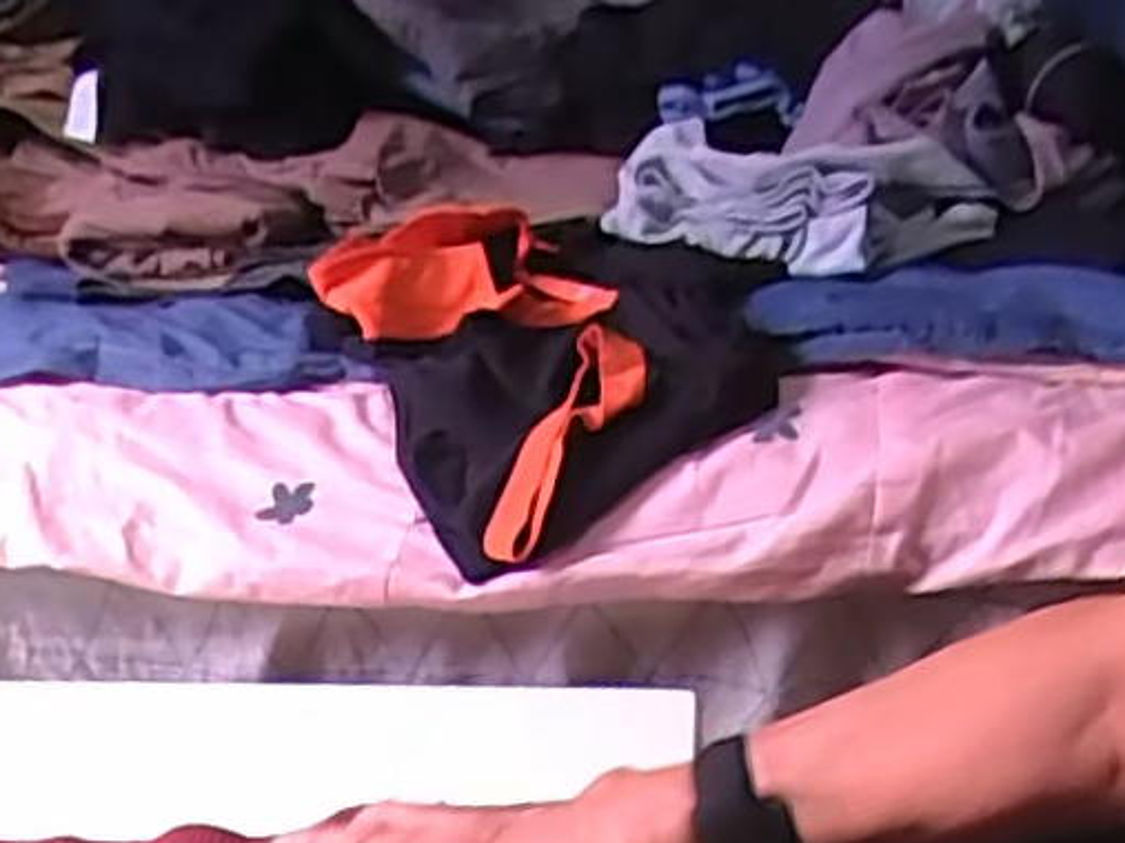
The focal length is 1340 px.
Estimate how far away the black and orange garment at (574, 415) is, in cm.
83.3
